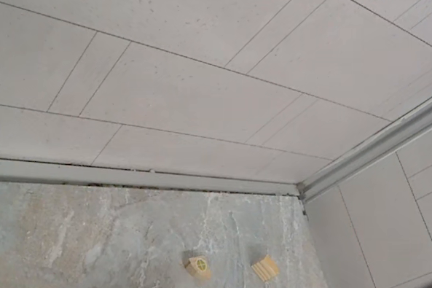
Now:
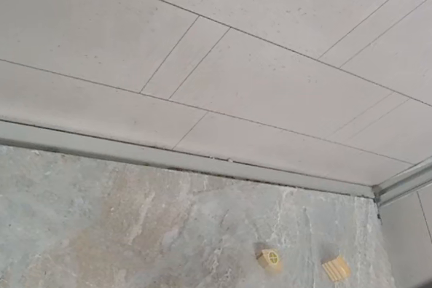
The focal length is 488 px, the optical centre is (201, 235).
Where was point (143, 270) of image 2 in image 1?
out of view
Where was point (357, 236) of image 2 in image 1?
[284, 234]
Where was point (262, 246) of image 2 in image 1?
[190, 254]
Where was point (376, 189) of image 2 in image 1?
[300, 187]
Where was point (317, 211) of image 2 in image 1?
[244, 214]
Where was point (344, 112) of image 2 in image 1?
[259, 116]
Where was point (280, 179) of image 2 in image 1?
[205, 186]
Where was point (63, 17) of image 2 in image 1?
out of view
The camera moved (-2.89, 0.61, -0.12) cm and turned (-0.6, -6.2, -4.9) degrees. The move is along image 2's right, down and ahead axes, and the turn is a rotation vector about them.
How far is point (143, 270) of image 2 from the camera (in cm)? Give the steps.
Same point in image 1: out of view, so can't triangulate
Depth ≈ 56.0 cm
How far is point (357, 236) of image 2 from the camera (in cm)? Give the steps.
Same point in image 1: (284, 234)
Lens distortion: small
Without the rotation = (284, 234) rotated by (0.6, 6.2, 4.9) degrees = (340, 238)
Shift in x = 340 − 357 = -17 px
Pixels from centre = 340 − 201 = 139 px
Depth = (focal length × move right − pixels from centre × move ahead) / shift = (488 × (-2.89) − 139 × (-0.12)) / (-17) = (-1410.32 − (-16.68)) / (-17) = -1393.64 / (-17) = 82.0 cm
